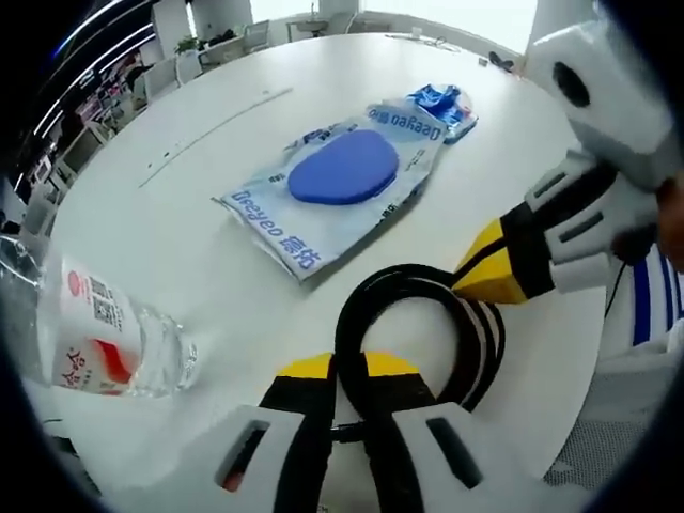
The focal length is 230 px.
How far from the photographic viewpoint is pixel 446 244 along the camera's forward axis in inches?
6.38

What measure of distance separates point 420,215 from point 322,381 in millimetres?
144

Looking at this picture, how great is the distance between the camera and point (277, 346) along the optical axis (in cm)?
12.7

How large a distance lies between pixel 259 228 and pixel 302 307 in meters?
0.060

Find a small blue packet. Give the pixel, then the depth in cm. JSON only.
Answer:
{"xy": [440, 102], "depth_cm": 23.1}

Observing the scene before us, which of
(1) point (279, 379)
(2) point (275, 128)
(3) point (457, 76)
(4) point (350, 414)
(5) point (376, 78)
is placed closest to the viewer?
(1) point (279, 379)

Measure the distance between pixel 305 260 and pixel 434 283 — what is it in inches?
3.37

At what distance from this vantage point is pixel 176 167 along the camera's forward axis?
0.700 ft

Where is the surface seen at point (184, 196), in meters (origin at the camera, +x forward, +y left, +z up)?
(0.188, 0.175, 0.062)

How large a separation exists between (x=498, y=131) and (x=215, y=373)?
0.451 meters

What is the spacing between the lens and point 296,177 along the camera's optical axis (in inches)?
6.98

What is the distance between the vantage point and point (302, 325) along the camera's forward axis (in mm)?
134

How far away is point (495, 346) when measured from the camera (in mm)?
121

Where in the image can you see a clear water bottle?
(95, 342)

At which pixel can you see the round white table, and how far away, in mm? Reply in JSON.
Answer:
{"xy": [161, 214], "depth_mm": 178}

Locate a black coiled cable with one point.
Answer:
(399,278)

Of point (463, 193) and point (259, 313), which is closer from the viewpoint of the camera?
point (259, 313)

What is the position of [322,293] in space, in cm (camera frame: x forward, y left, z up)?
(14.4, 1.7, -2.6)

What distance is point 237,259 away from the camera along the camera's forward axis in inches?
6.09

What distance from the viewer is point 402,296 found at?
142 mm

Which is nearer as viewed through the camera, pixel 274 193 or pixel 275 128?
pixel 274 193
